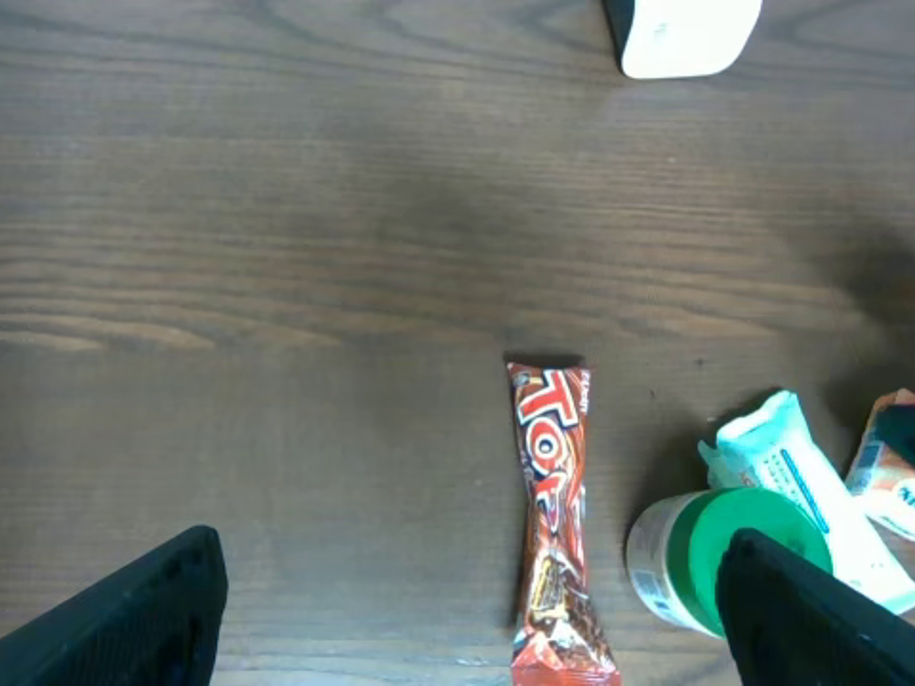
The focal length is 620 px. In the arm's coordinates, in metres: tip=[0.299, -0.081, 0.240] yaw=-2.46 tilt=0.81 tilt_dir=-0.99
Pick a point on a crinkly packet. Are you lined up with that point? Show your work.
Crinkly packet: at (563, 654)
Spot straight below the gripper: (412, 564)
Offset right in the picture ~ 0.072 m
Offset up in the picture ~ -0.040 m
Picture right, in the arm's axes = (cos(yaw), sin(yaw)) = (cos(-2.46), sin(-2.46)) = (-0.777, -0.630)
Picture up, in the arm's axes = (-sin(yaw), cos(yaw)) = (0.630, -0.777)
Move = offset right * picture right + offset up * picture up = 0.072 * (-0.777, -0.630) + (-0.040) * (0.630, -0.777) = (-0.081, -0.014) m
New position = tip + move = (0.299, -0.081) + (-0.081, -0.014) = (0.218, -0.095) m
Length of the move = sqrt((-0.081)**2 + (-0.014)**2) = 0.082 m
Lined up (within 0.02 m)? 0.082 >= 0.02, so no
